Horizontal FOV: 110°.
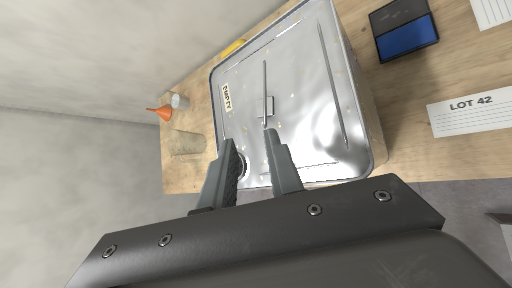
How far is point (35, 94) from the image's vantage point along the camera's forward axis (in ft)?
3.360

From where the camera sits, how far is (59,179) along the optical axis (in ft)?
4.038

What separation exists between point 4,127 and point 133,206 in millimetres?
903

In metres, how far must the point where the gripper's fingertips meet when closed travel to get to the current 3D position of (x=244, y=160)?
0.126

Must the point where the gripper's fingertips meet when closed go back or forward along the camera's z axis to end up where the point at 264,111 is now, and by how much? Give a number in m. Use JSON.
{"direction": "forward", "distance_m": 0.040}

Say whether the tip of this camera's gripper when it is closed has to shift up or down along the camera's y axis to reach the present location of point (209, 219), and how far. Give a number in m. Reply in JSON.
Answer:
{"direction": "down", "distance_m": 0.027}

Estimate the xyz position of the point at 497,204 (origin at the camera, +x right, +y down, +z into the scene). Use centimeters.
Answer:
(119.5, 29.9, 89.9)

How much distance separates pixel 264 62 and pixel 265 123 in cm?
6.6

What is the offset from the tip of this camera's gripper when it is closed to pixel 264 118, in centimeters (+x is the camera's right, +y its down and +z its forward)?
(1.3, -2.7, 4.0)

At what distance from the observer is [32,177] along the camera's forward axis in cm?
114.3

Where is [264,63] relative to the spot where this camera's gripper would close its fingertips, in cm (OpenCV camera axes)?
(1.4, -8.7, 4.3)

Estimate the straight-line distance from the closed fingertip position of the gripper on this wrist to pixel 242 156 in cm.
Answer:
12.8

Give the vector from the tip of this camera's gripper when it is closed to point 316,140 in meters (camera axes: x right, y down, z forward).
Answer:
(0.075, -0.004, 0.060)

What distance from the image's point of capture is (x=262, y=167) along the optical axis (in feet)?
0.850

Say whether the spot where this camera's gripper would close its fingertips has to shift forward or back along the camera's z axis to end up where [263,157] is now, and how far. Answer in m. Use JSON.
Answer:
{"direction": "forward", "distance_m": 0.106}

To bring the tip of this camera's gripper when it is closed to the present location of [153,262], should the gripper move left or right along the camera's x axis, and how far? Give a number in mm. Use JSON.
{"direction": "left", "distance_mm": 27}

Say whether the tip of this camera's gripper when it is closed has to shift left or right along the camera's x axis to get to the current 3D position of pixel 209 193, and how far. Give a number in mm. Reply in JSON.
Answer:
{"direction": "left", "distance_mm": 20}

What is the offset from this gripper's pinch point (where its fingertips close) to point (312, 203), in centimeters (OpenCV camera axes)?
(2.3, 1.9, -9.4)

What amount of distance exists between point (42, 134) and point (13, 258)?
0.738 meters

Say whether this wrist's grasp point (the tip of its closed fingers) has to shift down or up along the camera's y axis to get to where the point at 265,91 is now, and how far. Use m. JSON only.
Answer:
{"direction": "up", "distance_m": 0.056}
